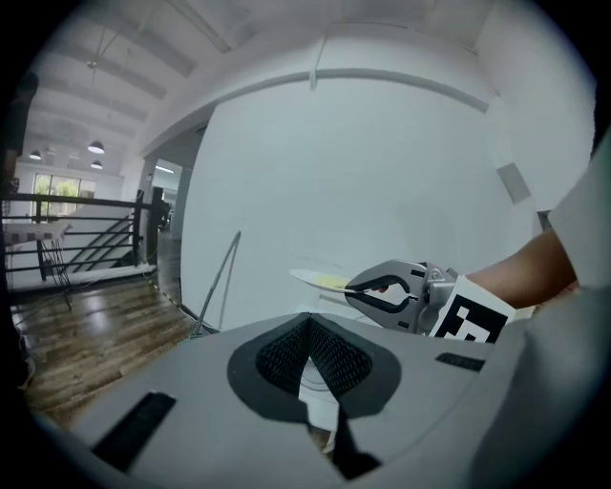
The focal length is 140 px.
**please estimate depth for the point at (418, 143)
A rough figure will do. Use a full sentence.**
Seen from the camera, the point at (418, 143) lies at a depth of 538 mm.

**How far does the point at (418, 143) sit from the point at (272, 193)? A rough figure will do. Use a full sentence.**
distance from the point at (272, 193) to the point at (418, 143) is roughly 827 mm

**is the point at (272, 193) nearer to camera compared to the point at (216, 165)**
Yes.

**Which would the camera see as farther away: the point at (223, 322) or the point at (306, 285)? Use a full sentence.**
Between the point at (223, 322) and the point at (306, 285), the object deeper in the scene is the point at (223, 322).

